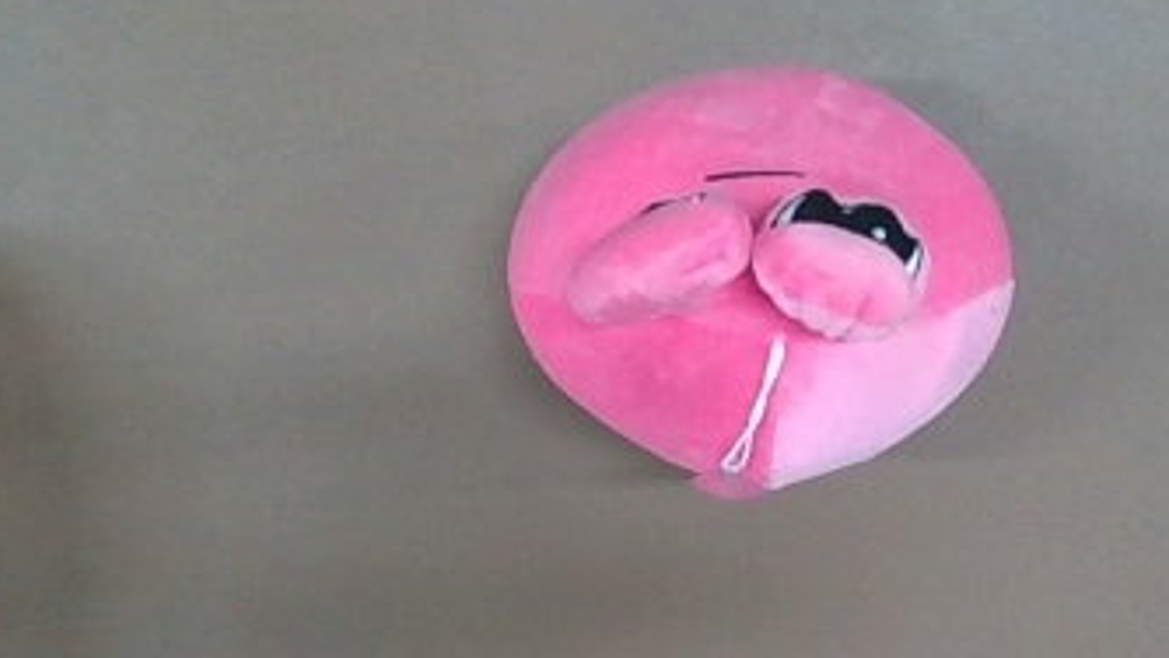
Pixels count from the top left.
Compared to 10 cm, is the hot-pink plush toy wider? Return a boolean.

true

